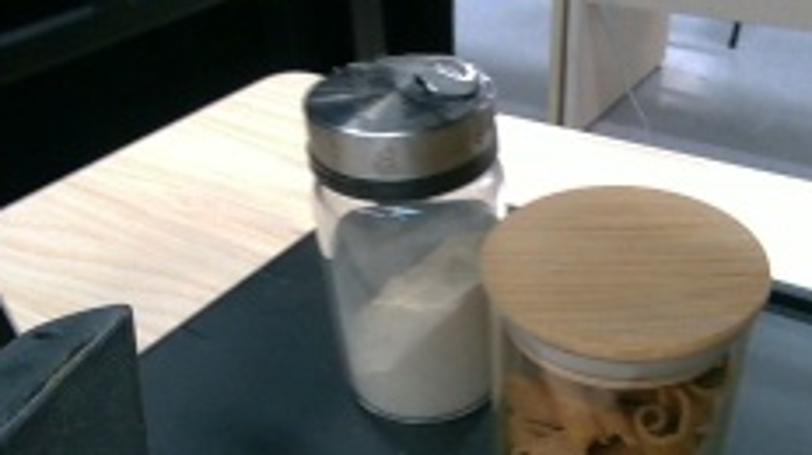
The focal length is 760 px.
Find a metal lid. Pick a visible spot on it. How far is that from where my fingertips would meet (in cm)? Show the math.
Where the fingertips would meet: pixel (473, 344), depth ≈ 11.2 cm
Metal lid: pixel (400, 110), depth ≈ 20.0 cm
Forward = object depth − fingertip depth = 20.0 − 11.2 = 8.8 cm
Right of the fingertips ≈ -1.2 cm
Down from the fingertips ≈ -5.5 cm
Distance = √(forward² + right² + down²) = √(8.8² + (-1.2)² + (-5.5)²) = 10.4 cm
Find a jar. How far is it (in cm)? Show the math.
Position in the image: (628, 271)
Edge pixels: (495, 376), (736, 376)
Span in pixels = 736 − 495 = 241 px
Physical span ≈ 5.6 cm
Depth = focal length × physical span / span in pixels = 760 × 5.6 / 241 = 17.7 cm
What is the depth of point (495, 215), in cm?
21.9
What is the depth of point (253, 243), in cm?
37.3
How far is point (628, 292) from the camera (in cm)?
16.8
